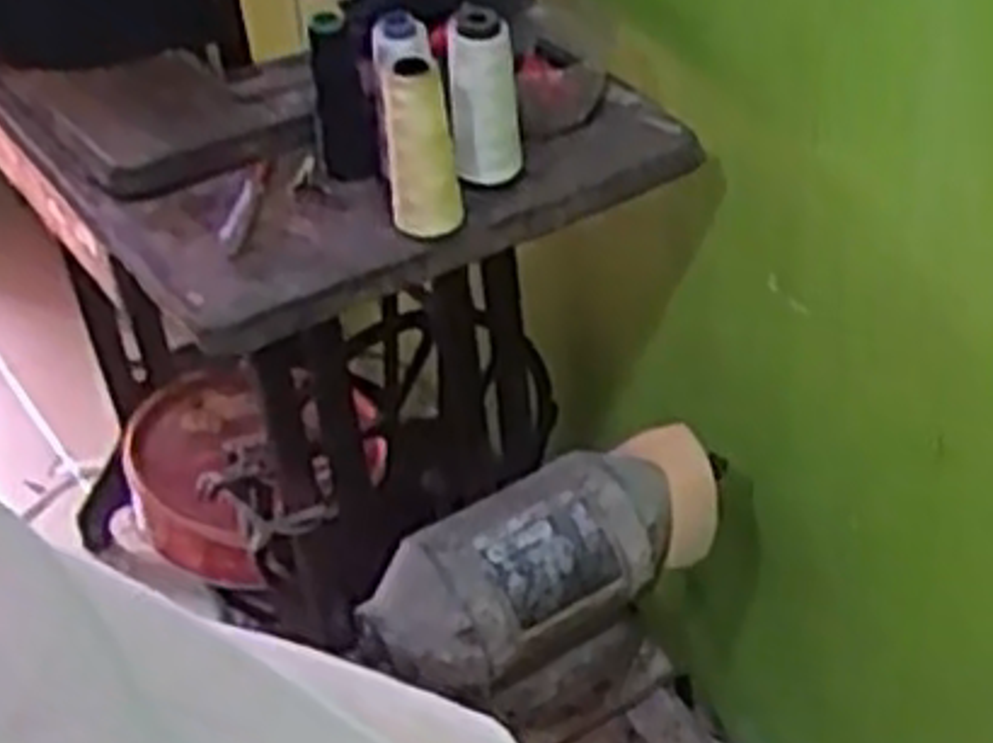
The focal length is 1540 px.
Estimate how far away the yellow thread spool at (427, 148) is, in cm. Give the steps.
Edge pixels: (405, 56), (432, 240)
Actual span ≈ 12.0 cm
Apparent span = sqrt((432 - 405)^2 + (240 - 56)^2) = 186 px
Distance = focal length * actual span / apparent span = 1540 * 12.0 / 186 = 99.4 cm
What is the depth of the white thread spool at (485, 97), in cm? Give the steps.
Edge pixels: (474, 5), (492, 188)
Actual span ≈ 12.3 cm
Apparent span = sqrt((492 - 474)^2 + (188 - 5)^2) = 184 px
Distance = focal length * actual span / apparent span = 1540 * 12.3 / 184 = 102.9 cm
